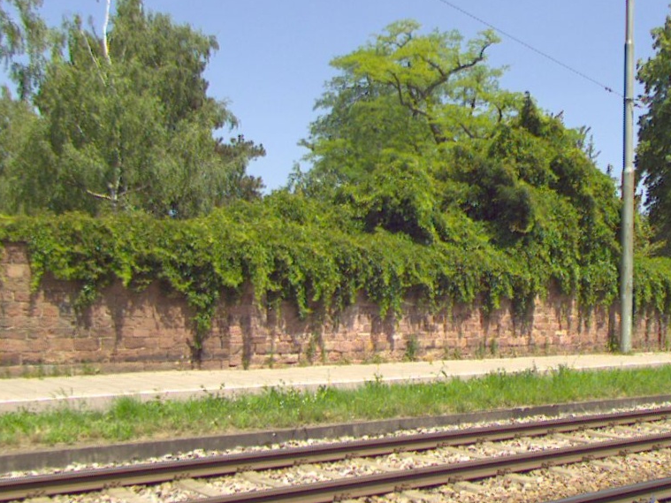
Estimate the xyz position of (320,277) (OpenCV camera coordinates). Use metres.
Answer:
(-0.27, 0.49, 16.85)

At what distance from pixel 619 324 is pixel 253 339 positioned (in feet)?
40.1

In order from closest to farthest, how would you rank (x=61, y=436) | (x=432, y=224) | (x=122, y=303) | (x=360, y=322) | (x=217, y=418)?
(x=61, y=436) → (x=217, y=418) → (x=122, y=303) → (x=360, y=322) → (x=432, y=224)

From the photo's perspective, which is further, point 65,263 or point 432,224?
point 432,224

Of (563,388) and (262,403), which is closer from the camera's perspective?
(262,403)

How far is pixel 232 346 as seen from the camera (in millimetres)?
15726

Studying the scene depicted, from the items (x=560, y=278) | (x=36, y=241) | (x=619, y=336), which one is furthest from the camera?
(x=619, y=336)

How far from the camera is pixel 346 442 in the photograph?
8.91 meters

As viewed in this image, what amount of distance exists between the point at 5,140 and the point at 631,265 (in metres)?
24.8

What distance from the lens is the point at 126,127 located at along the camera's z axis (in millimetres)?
29496

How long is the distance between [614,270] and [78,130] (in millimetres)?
18463

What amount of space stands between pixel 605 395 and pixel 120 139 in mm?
20733

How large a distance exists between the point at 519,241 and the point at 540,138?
3317 mm

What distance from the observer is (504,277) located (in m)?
20.3

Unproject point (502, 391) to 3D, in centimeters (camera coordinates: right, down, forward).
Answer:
(237, 190, 1222)

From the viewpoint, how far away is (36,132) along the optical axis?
94.7ft

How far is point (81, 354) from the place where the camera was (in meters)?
14.2

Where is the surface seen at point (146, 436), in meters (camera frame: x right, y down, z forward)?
(-1.87, 1.76, 8.70)

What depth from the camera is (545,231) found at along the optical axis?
70.7 feet

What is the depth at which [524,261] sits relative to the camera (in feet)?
68.5

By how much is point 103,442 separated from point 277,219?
32.4ft

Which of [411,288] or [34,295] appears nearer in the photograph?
[34,295]

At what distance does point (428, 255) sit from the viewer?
18.7 m
